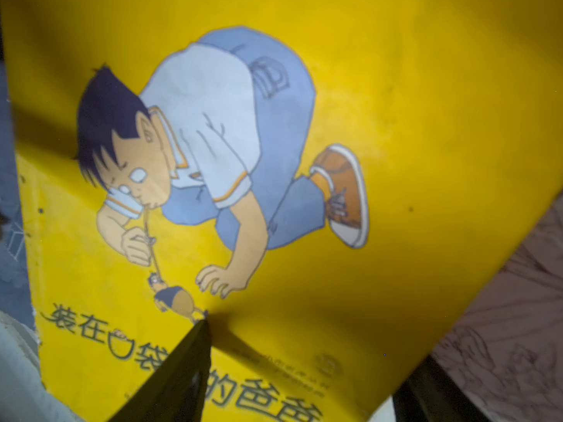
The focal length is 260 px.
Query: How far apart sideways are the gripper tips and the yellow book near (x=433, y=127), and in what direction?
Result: 2.8 cm right, more or less.
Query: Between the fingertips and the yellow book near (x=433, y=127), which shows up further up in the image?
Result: In the image, the yellow book near (x=433, y=127) appears further up.
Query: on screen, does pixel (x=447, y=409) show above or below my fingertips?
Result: Pixel (x=447, y=409) appears below the fingertips in the image.
